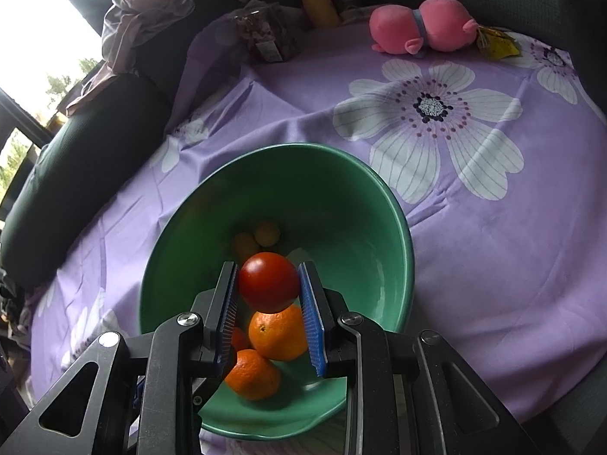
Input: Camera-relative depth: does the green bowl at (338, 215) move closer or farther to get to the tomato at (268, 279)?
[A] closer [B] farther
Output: A
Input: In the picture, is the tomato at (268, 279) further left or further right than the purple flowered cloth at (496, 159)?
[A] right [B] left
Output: B
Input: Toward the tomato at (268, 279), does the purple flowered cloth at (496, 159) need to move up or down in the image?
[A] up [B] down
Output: B
